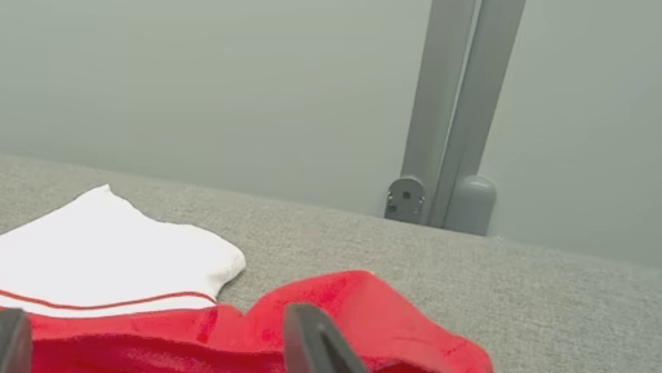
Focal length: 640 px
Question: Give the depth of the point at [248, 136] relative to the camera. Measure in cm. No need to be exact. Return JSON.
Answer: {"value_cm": 73}

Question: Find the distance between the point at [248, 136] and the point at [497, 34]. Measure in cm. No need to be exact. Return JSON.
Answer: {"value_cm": 25}

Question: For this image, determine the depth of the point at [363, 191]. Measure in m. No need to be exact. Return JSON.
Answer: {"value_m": 0.73}

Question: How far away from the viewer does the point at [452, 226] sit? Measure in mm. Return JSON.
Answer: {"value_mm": 741}

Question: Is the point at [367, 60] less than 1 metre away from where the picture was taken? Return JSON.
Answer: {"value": true}

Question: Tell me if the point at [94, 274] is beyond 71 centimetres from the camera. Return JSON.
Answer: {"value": false}

